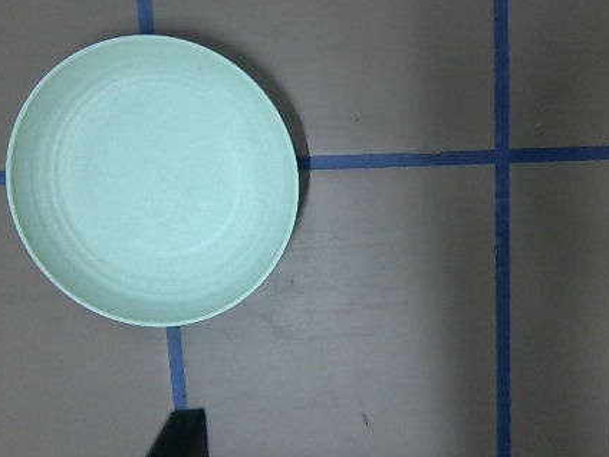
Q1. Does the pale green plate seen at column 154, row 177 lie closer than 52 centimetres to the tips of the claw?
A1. Yes.

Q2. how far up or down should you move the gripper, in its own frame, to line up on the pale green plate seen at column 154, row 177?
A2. Up: 2.8 centimetres.

